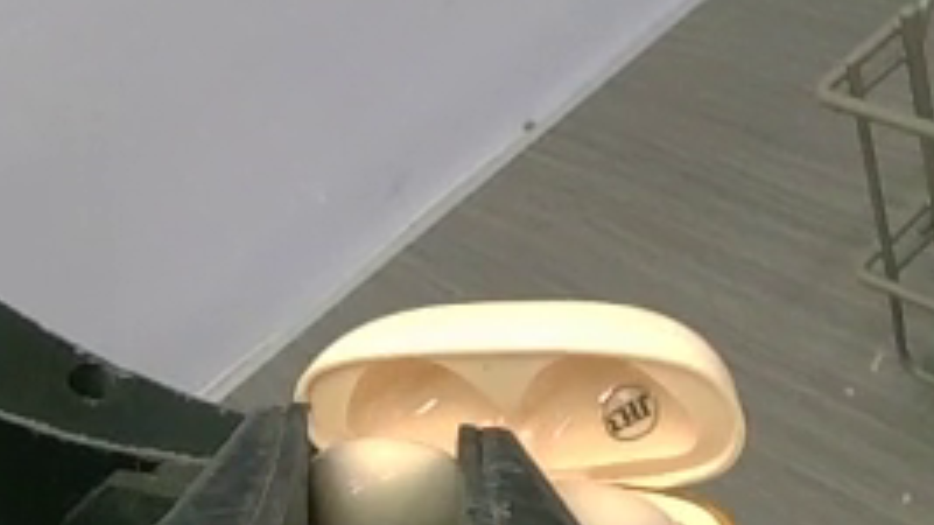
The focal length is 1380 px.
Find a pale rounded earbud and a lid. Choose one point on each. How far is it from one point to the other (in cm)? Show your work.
Pale rounded earbud: pixel (379, 495), depth ≈ 14.7 cm
Lid: pixel (613, 393), depth ≈ 15.7 cm
Offset across the image ≈ 2.8 cm
Depth offset = 15.7 - 14.7 = 1.0 cm
Distance = sqrt(offset across the image^2 + depth offset^2) = sqrt(2.8^2 + 1.0^2) = 3.0 cm
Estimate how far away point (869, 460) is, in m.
0.488
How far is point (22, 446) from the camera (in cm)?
19.2
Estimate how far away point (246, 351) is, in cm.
74.1
